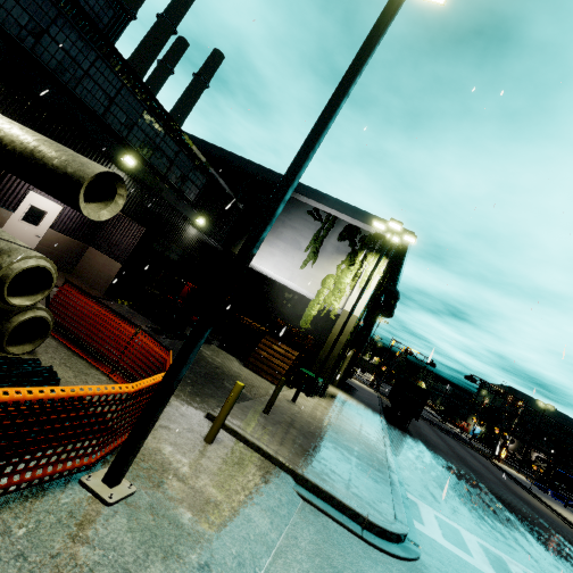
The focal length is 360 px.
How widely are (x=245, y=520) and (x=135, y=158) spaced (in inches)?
522

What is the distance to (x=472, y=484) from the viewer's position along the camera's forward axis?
20.6 m

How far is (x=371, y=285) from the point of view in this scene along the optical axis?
20562 millimetres

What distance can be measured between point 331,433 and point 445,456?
17.9 meters

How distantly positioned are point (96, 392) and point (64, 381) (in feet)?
11.4

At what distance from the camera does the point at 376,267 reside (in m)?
18.8

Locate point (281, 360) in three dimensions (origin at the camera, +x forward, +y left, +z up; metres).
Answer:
(18.39, 0.15, -3.67)

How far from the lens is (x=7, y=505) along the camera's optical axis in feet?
13.1

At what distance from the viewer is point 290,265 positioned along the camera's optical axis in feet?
73.8

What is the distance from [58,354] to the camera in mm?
8263

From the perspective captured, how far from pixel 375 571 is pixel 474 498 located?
1408cm

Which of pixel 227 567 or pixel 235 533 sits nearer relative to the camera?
pixel 227 567

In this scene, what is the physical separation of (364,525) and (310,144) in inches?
301

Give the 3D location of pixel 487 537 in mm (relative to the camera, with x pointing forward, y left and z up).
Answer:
(12047, -6853, -8467)

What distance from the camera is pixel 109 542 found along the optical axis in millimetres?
4161

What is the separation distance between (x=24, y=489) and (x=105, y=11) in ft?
54.4

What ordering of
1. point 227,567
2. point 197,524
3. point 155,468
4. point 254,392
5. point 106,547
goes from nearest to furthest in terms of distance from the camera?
point 106,547 < point 227,567 < point 197,524 < point 155,468 < point 254,392

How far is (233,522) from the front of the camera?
560cm

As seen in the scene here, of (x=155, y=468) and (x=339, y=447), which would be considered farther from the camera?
(x=339, y=447)

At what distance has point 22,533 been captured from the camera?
377 cm

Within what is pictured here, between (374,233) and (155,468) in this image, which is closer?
(155,468)

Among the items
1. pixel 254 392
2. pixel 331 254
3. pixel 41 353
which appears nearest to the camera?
pixel 41 353

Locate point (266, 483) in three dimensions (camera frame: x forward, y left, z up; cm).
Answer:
(734, 35, -386)
